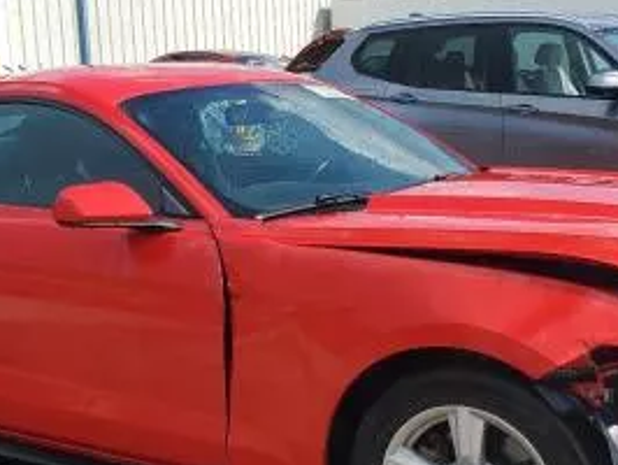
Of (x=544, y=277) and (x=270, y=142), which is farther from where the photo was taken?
(x=270, y=142)

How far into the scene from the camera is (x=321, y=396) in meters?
3.51

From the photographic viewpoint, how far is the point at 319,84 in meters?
4.90

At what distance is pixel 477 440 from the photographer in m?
3.29

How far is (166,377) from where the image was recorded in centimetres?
383

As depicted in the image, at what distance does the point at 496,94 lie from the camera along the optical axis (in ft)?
29.5

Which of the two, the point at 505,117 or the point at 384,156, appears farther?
the point at 505,117

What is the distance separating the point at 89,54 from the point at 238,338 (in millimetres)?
18357

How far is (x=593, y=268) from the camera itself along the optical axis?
3.20 m

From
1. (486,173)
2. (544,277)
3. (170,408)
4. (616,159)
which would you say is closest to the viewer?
(544,277)

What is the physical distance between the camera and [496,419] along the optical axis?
10.6ft

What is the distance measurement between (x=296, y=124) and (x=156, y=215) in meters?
0.78

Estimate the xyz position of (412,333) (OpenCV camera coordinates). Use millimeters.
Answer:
(273, 267, 3302)

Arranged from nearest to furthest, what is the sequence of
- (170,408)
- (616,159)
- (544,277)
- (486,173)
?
(544,277)
(170,408)
(486,173)
(616,159)

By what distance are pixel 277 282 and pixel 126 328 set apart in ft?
1.94

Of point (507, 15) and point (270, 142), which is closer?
point (270, 142)

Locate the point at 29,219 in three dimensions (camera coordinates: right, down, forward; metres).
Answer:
(-0.93, -0.04, 4.23)

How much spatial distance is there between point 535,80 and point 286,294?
18.9ft

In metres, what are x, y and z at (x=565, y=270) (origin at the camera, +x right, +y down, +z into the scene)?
(0.66, 0.10, 3.22)

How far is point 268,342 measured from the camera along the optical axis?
3601 mm

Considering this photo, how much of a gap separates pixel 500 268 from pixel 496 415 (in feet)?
1.25

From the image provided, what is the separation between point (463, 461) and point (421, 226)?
0.67 metres

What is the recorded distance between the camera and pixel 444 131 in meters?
9.09
